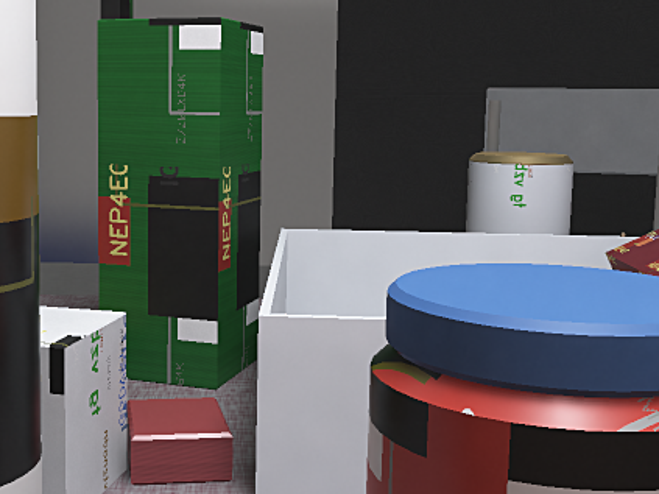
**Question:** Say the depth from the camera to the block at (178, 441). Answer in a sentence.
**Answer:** Looking through the camera, the block at (178, 441) is about 15.8 in away.

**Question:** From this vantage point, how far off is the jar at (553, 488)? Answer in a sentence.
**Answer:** The jar at (553, 488) has a depth from the camera of 8.0 in.

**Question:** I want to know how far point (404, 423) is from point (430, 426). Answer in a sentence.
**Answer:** distance from point (404, 423) to point (430, 426) is roughly 0.3 in

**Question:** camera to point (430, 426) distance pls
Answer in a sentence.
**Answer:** Measured from the camera, point (430, 426) is 8.4 in away.

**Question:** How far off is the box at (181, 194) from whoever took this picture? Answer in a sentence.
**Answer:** The distance from the camera to the box at (181, 194) is 20.8 in.

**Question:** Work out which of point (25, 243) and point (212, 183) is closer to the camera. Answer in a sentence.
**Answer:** Of point (25, 243) and point (212, 183), the shallower in depth is point (25, 243).

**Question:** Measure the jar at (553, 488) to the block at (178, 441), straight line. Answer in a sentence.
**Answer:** The direct distance between the jar at (553, 488) and the block at (178, 441) works out to 8.9 in.

